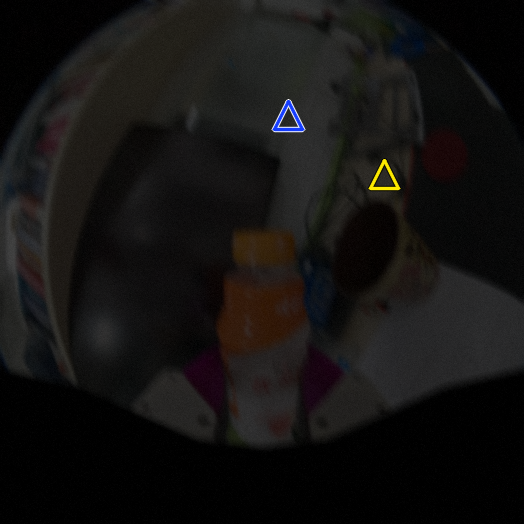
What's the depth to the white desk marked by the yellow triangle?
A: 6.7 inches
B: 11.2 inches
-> B: 11.2 inches
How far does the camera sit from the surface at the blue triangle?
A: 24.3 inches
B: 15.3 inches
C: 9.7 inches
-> B: 15.3 inches
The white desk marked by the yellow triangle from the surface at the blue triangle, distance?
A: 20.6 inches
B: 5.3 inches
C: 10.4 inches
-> C: 10.4 inches
